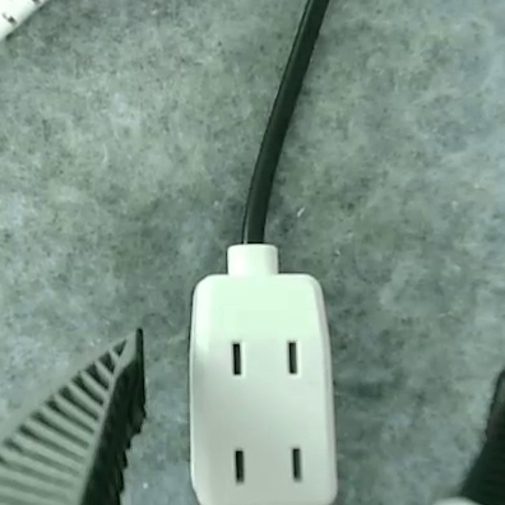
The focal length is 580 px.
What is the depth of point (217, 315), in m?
0.111
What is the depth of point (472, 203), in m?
0.132
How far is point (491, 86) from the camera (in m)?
0.127
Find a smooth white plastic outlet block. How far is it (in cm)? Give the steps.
Pixel: (260, 388)
Edge pixels: (189, 379), (331, 376)
Size in the image = √((331 - 189)² + (379 - 376)²) = 142 px
Physical size ≈ 2.7 cm
Distance from the camera = focal length × physical size / size in the image = 580 × 2.7 / 142 = 11.0 cm
